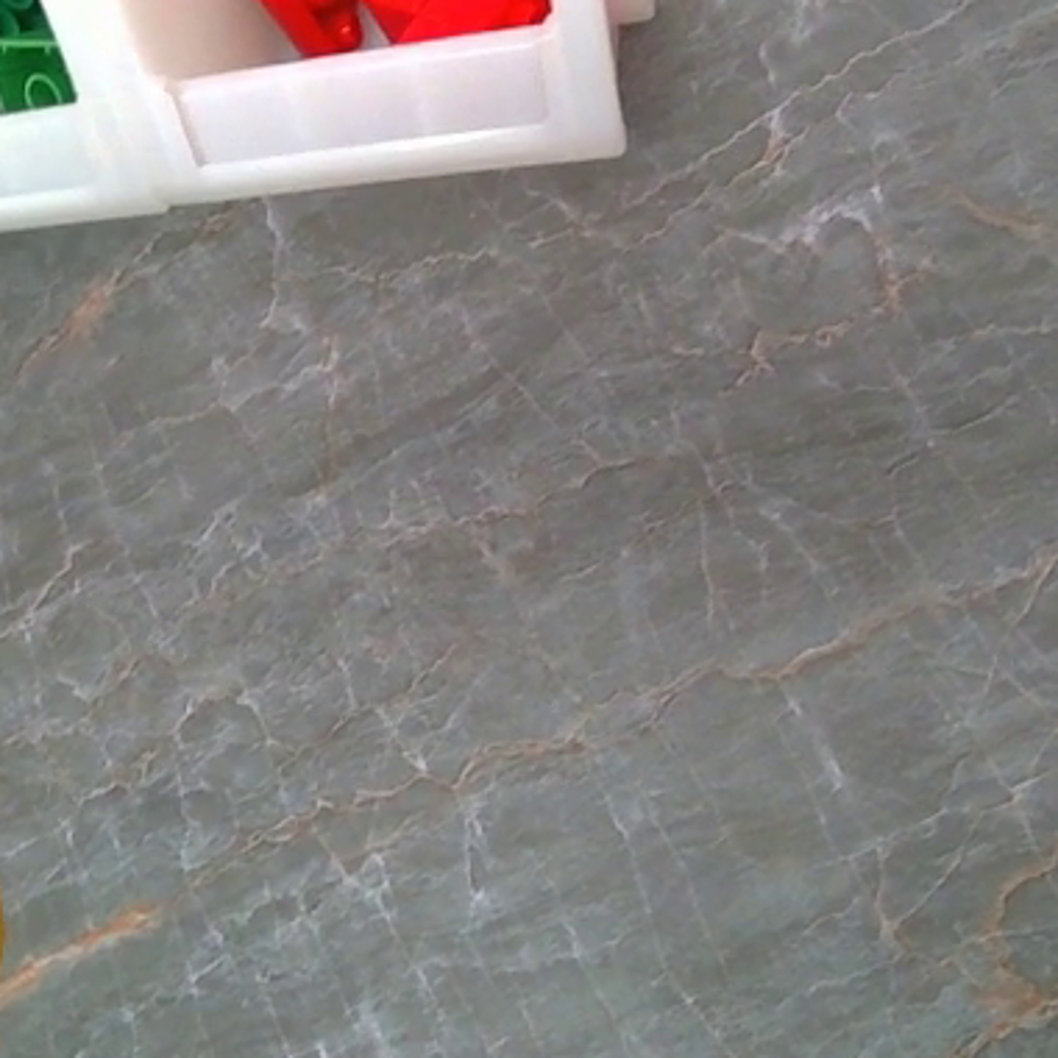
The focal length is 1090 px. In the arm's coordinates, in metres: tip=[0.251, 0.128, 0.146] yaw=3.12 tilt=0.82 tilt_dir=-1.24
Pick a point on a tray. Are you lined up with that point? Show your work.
Tray: at (402, 118)
Spot straight below the gripper: (787, 880)
Error right in the image ≈ -0.069 m
Error up in the image ≈ 0.164 m
Image right, in the arm's axes = (cos(yaw), sin(yaw)) = (cos(3.12), sin(3.12)) = (-1.000, 0.022)
Image up, in the arm's axes = (-sin(yaw), cos(yaw)) = (-0.022, -1.000)
Move = error right · image right + error up · image up = -0.069 · (-1.000, 0.022) + 0.164 · (-0.022, -1.000) = (0.065, -0.166) m
New position = tip + move = (0.251, 0.128) + (0.065, -0.166) = (0.316, -0.038) m
Length of the move = √(0.065² + (-0.166)²) = 0.178 m
Lined up (within 0.02 m)? 0.178 ≥ 0.02, so no
